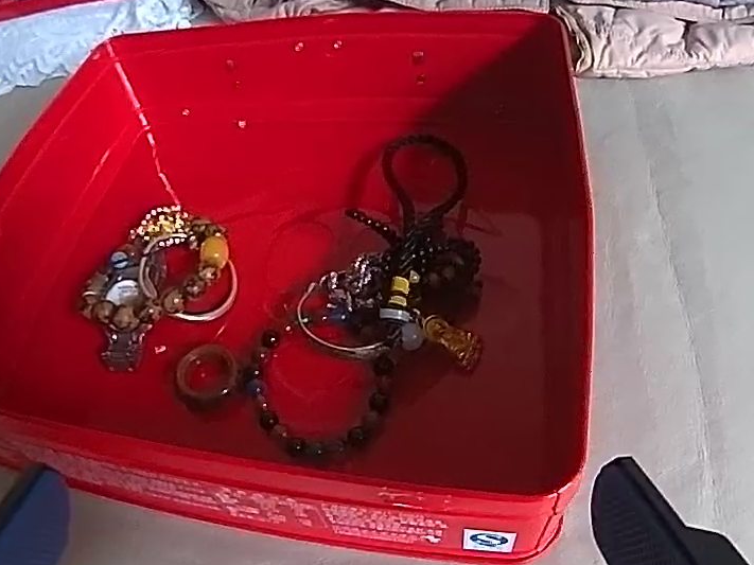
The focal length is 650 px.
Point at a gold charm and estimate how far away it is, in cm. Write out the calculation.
Pixel: (462, 343)
Edge pixels: (429, 316), (478, 361)
Size in pixels = √((478 − 429)² + (361 − 316)²) = 67 px
Actual size ≈ 2.6 cm
Distance from the camera = focal length × actual size ÷ size in pixels = 650 × 2.6 ÷ 67 = 25.2 cm
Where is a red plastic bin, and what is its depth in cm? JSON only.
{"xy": [262, 128], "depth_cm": 36.5}
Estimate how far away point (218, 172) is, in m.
0.349
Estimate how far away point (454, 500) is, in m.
0.153
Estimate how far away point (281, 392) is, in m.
0.253
